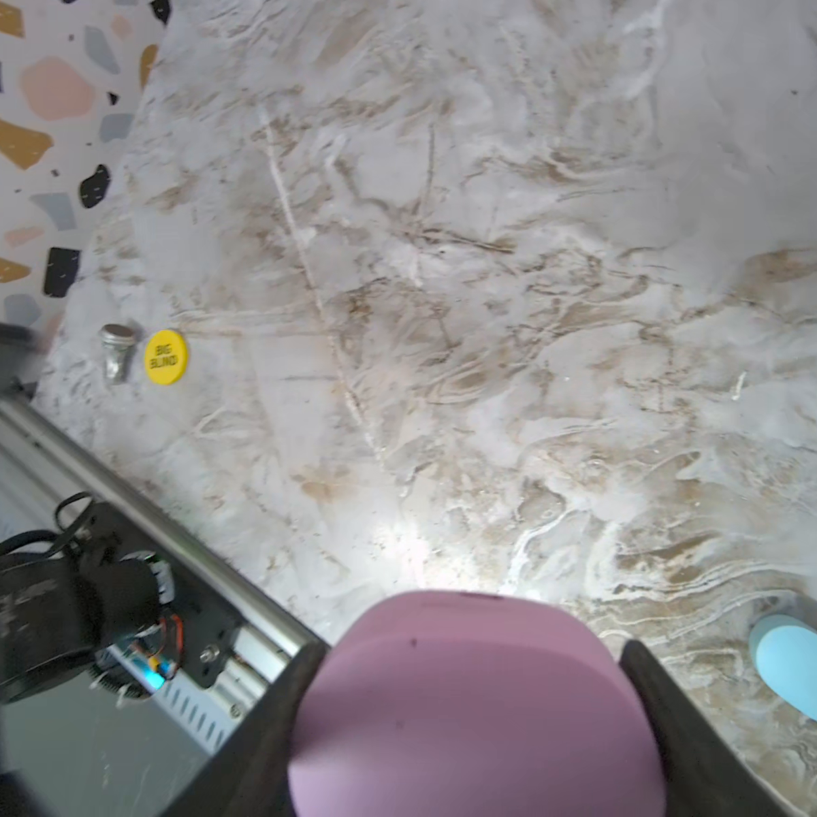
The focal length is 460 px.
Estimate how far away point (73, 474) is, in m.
0.472
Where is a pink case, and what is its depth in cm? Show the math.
Location: (470, 679)
Endpoints: (300, 704), (642, 704)
Apparent span = 642 − 300 = 342 px
Actual span ≈ 5.4 cm
Depth = focal length × actual span ÷ apparent span = 460 × 5.4 ÷ 342 = 7.3 cm
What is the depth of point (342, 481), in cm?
38.0
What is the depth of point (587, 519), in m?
0.322
